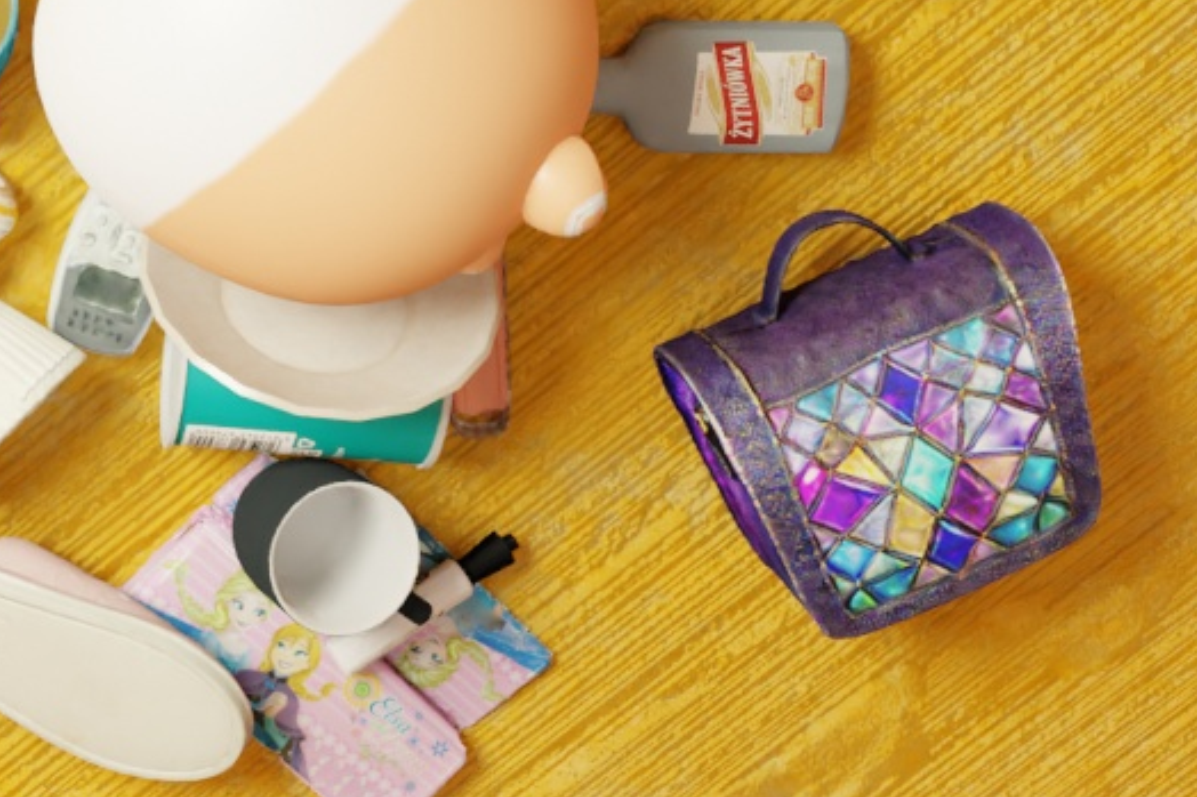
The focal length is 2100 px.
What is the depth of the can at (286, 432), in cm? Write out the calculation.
Edge pixels: (159, 390), (448, 419)
Real size across the line of sight ≈ 15.7 cm
Size in the image = sqrt((448 - 159)^2 + (419 - 390)^2) = 290 px
Depth = focal length * real size / size in the image = 2100 * 15.7 / 290 = 113.7 cm
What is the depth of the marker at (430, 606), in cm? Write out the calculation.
Edge pixels: (336, 662), (516, 541)
Real size across the line of sight ≈ 12.6 cm
Size in the image = sqrt((516 - 336)^2 + (662 - 541)^2) = 217 px
Depth = focal length * real size / size in the image = 2100 * 12.6 / 217 = 121.9 cm
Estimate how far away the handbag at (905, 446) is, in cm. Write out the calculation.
Edge pixels: (805, 215), (990, 583)
Real size across the line of sight ≈ 23.1 cm
Size in the image = sqrt((990 - 805)^2 + (583 - 215)^2) = 412 px
Depth = focal length * real size / size in the image = 2100 * 23.1 / 412 = 117.7 cm
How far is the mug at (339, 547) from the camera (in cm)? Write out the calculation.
Edge pixels: (234, 546), (420, 546)
Real size across the line of sight ≈ 10.3 cm
Size in the image = 420 - 234 = 186 px
Depth = focal length * real size / size in the image = 2100 * 10.3 / 186 = 116.3 cm
